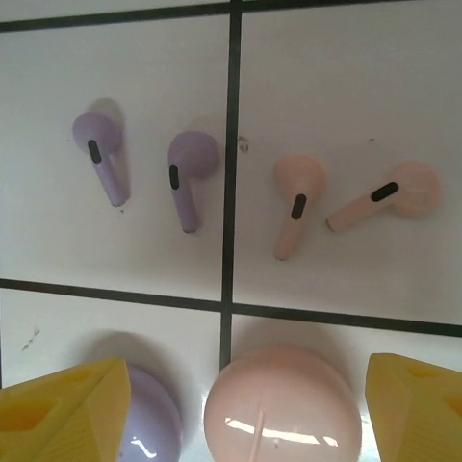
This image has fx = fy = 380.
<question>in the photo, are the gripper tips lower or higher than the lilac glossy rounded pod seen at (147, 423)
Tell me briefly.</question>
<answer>In the photo, the gripper tips appear higher than the lilac glossy rounded pod seen at (147, 423).</answer>
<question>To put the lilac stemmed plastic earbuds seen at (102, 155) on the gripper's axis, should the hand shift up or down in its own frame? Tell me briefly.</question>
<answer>It's up.</answer>
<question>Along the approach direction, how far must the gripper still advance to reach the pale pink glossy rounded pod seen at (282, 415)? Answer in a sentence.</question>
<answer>The gripper's remaining advance to be level with the pale pink glossy rounded pod seen at (282, 415) is 8 millimetres.</answer>
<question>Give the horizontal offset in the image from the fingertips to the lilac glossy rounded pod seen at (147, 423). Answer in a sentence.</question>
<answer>Lining my fingers up with the lilac glossy rounded pod seen at (147, 423) takes a sideways move of 33 millimetres left.</answer>
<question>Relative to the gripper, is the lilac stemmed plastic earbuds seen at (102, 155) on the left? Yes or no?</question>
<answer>yes</answer>
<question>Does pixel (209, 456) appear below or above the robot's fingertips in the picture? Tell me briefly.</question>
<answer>Pixel (209, 456) appears below the robot's fingertips in the picture.</answer>
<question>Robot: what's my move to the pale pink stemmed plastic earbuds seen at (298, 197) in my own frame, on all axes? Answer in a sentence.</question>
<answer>For the jaws to reach the pale pink stemmed plastic earbuds seen at (298, 197), they need to travel 15 millimetres right, 33 millimetres up and 35 millimetres forward.</answer>
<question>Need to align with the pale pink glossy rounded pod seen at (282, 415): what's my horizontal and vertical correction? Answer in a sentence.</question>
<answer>Relative to where the gripper currently aims, the pale pink glossy rounded pod seen at (282, 415) lies 11 millimetres right and 25 millimetres down.</answer>
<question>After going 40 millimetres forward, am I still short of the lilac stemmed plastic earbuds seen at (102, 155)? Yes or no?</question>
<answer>yes</answer>
